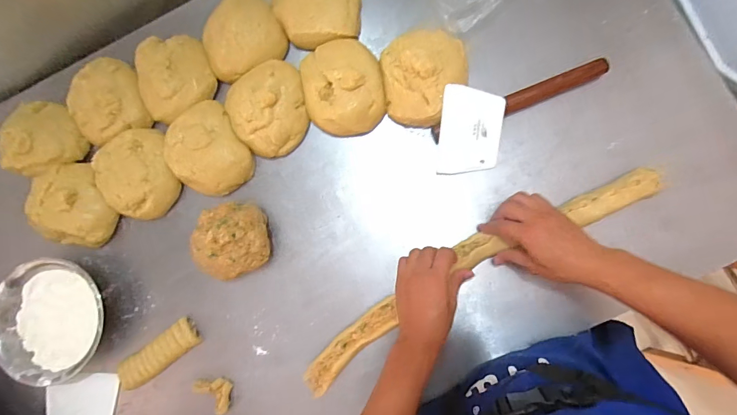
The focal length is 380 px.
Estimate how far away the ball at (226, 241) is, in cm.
58.9
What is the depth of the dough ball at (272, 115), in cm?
61.3
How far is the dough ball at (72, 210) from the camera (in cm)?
62.2
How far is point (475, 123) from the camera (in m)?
0.581
